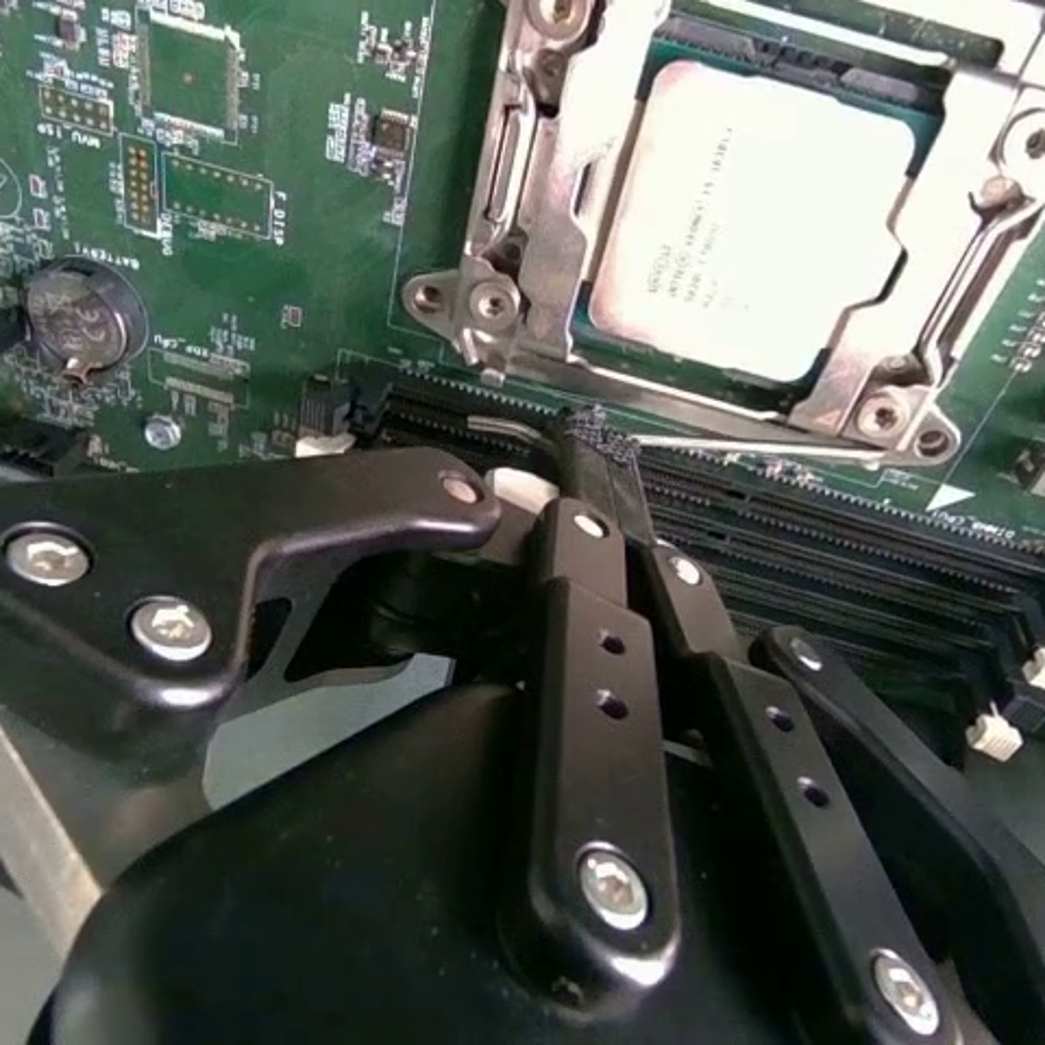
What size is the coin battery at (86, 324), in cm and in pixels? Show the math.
Physical size: about 2.2 cm
Opposite edges: (66, 257), (100, 370)
Size in pixels = sqrt((100 - 66)^2 + (370 - 257)^2) = 118 px
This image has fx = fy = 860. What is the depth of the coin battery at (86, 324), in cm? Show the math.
Distance = focal length * physical size / size in pixels = 860 * 2.2 / 118 = 16.0 cm
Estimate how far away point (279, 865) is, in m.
0.062
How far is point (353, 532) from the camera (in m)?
0.095
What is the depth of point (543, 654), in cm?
8.9
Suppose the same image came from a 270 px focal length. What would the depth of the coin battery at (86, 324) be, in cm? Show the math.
Distance = focal length * physical size / size in pixels = 270 * 2.2 / 118 = 5.0 cm
